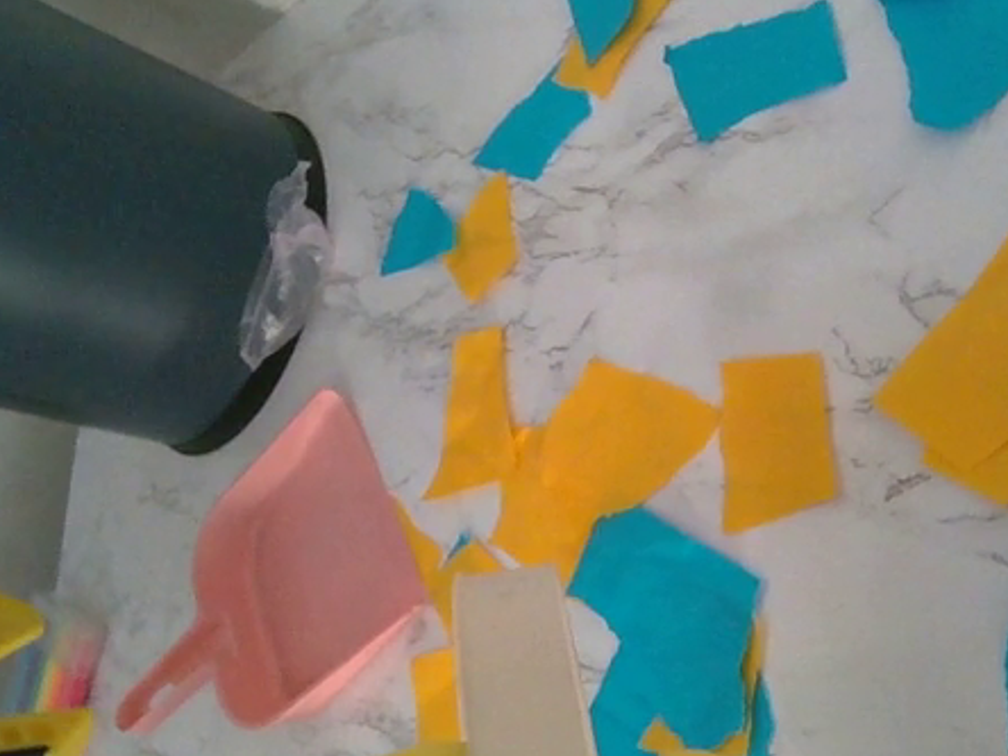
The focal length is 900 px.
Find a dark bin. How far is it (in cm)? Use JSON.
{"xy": [53, 196], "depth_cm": 42.5}
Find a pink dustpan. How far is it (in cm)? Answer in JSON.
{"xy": [305, 573], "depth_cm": 46.5}
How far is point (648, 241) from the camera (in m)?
0.35
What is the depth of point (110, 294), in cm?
45.4
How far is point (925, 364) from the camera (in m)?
0.26
